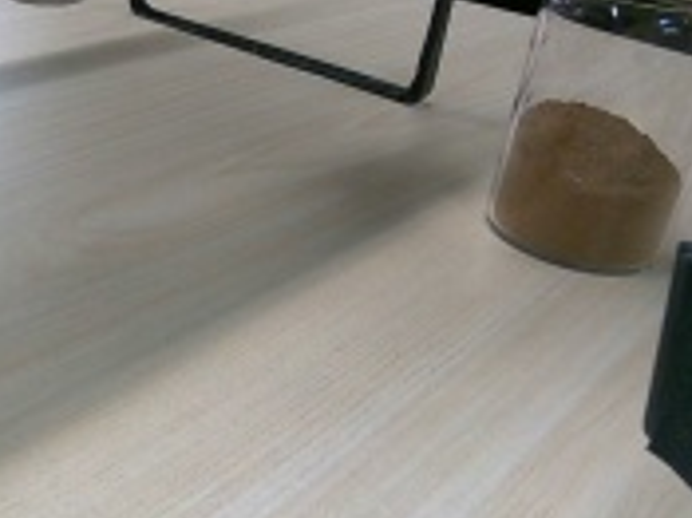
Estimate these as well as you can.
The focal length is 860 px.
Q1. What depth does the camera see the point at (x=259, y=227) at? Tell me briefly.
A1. Roughly 29.5 centimeters from the viewpoint.

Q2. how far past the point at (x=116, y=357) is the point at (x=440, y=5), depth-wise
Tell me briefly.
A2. Roughly 18.4 centimeters.

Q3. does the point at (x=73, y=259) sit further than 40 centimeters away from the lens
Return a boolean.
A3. False

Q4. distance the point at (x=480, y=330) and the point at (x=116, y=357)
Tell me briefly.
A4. Best guess: 10.5 centimeters.

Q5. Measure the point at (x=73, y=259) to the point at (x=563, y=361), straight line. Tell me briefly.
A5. Around 14.5 centimeters.

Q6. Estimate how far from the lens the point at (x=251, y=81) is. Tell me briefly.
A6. That's 42.7 centimeters.

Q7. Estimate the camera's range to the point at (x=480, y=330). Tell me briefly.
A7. 26.1 centimeters.

